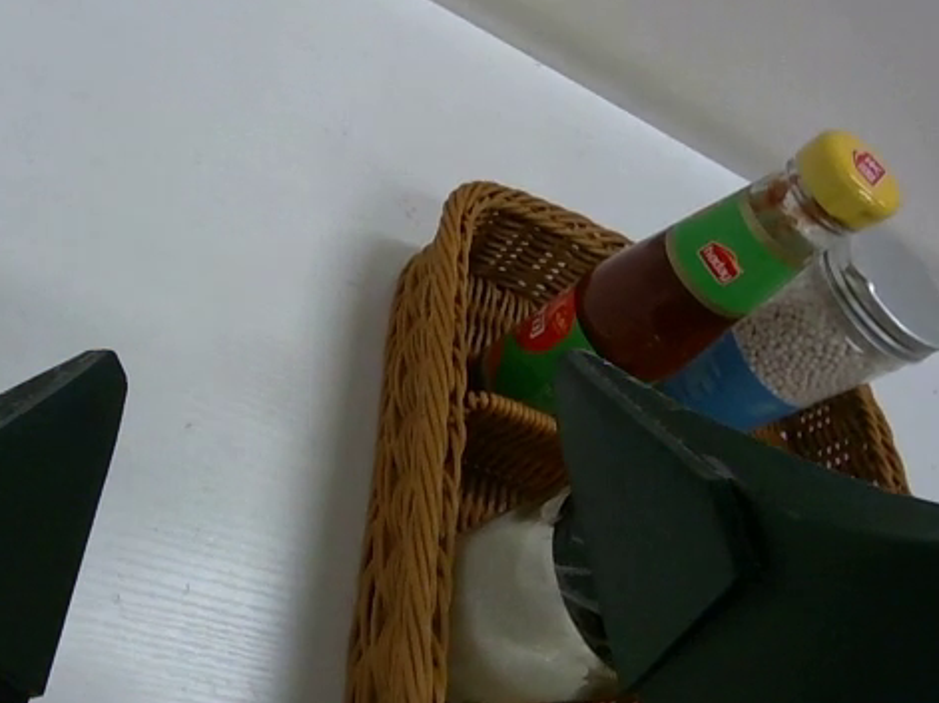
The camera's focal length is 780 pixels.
Q1. how far r the fingers from the silver-lidded jar @ (862, 315)
(Unit: cm) Roughly is fine.
A1. Distance from the fingertips to the silver-lidded jar @ (862, 315): 24 cm.

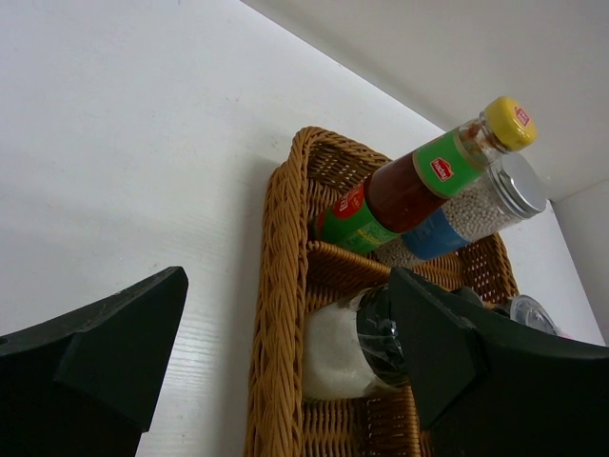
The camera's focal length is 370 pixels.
Q2. how far r the fingers from the tray @ (314, 432)
(Unit: cm) Roughly is fine.
A2. Distance from the fingertips to the tray @ (314, 432): 17 cm.

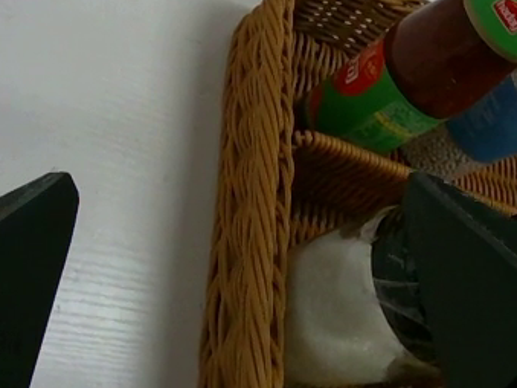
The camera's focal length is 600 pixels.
Q3. how far r the fingers from the tray @ (278, 184)
(Unit: cm) Roughly is fine.
A3. Distance from the fingertips to the tray @ (278, 184): 11 cm.

